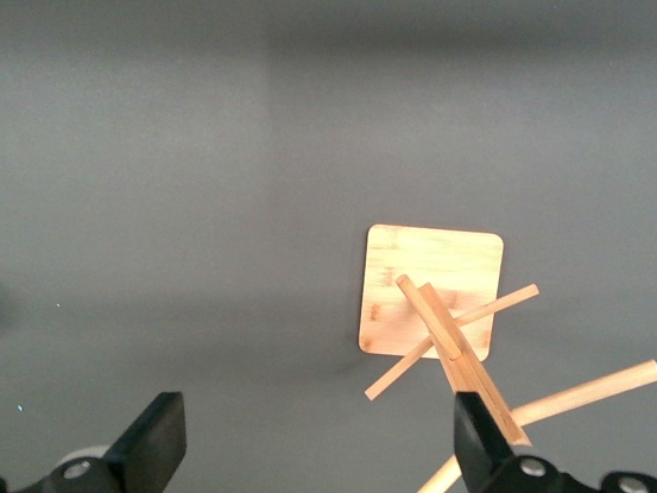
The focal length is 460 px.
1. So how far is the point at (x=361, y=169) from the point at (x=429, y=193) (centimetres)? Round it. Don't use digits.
nine centimetres
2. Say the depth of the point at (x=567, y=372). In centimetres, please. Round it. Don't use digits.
fifty-seven centimetres
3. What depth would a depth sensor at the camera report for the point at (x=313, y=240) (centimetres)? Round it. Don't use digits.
fifty-seven centimetres
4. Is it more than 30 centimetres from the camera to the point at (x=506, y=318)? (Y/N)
Y
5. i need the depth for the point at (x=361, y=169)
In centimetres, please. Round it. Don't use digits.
fifty-five centimetres
